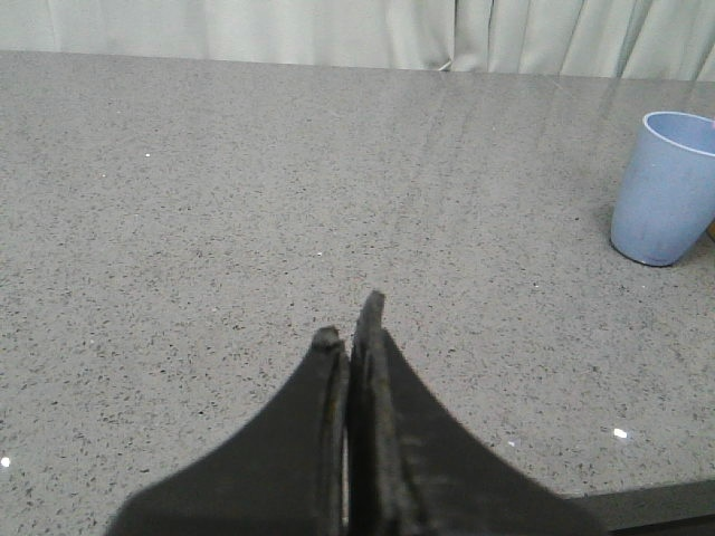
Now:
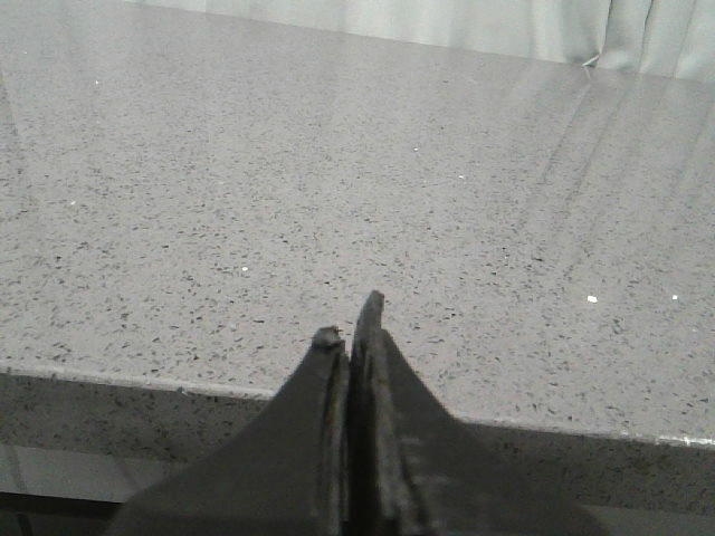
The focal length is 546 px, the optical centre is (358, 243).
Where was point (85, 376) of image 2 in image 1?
out of view
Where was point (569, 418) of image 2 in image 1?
hidden
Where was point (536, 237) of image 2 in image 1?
hidden
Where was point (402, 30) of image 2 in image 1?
[267, 52]
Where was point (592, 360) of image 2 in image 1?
hidden
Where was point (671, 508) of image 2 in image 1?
out of view
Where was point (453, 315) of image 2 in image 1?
hidden
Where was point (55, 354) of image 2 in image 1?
out of view
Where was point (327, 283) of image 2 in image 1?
[201, 410]
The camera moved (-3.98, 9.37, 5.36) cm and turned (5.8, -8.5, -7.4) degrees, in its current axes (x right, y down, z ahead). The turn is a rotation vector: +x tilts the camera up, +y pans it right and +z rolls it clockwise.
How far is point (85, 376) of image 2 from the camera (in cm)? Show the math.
Same point in image 1: out of view, so can't triangulate
Depth by eye: about 18.2 cm
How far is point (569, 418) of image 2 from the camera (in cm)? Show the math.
Same point in image 1: hidden, so can't triangulate
Depth by eye: about 19.2 cm
